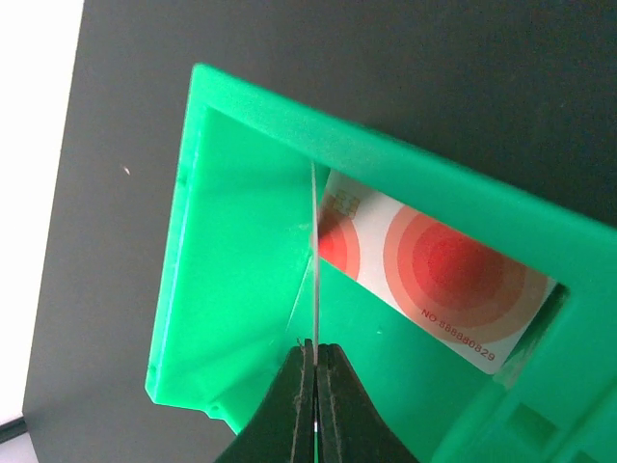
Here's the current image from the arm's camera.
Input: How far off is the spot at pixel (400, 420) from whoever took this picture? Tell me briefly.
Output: I'd say 17.1 centimetres.
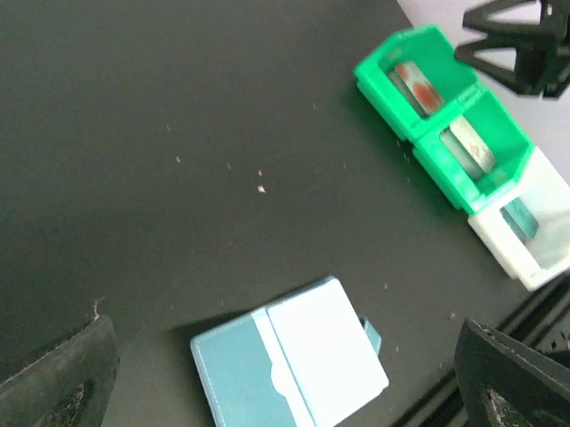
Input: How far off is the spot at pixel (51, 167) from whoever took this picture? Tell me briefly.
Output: I'd say 26.0 centimetres.
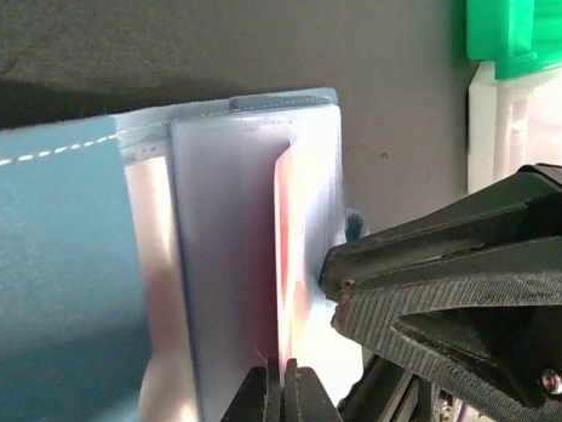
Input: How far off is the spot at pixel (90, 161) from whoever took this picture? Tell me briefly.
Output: I'd say 6.9 centimetres.
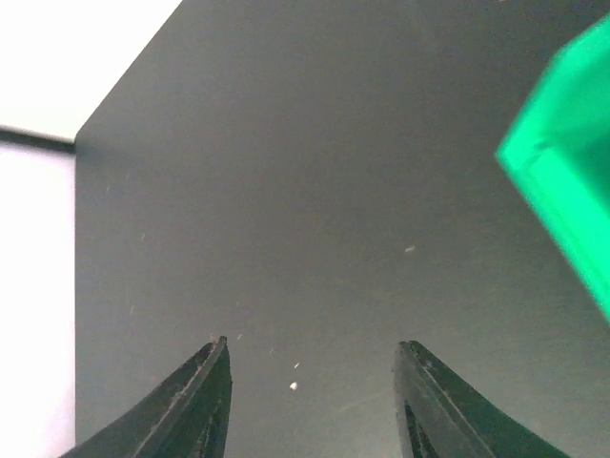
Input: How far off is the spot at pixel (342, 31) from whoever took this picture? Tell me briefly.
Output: I'd say 29.5 centimetres.
